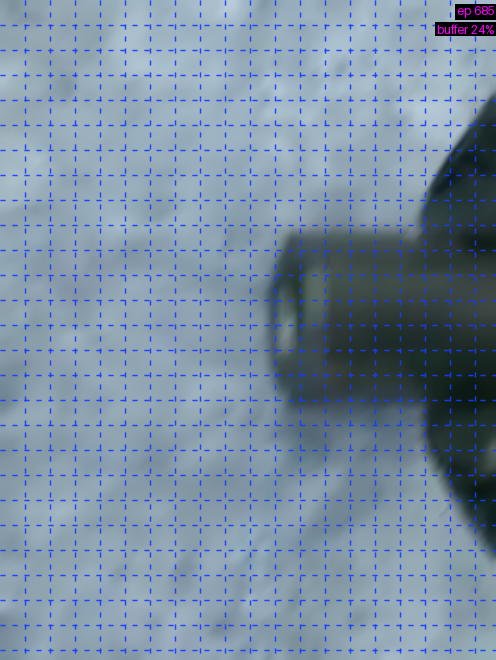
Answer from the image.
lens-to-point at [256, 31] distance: 11.7 cm
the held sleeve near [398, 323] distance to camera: 10.7 cm
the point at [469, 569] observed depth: 13.1 cm
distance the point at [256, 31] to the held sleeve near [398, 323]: 3.5 cm
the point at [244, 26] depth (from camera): 11.6 cm
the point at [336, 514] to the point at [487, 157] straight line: 4.1 cm
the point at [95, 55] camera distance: 11.0 cm
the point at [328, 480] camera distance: 12.2 cm
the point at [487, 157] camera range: 11.0 cm
